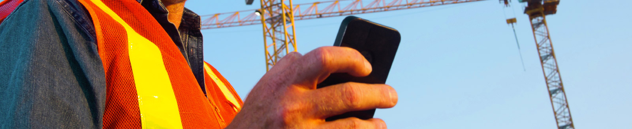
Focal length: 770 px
the black smartphone @ <373, 52> width - 77 millimetres
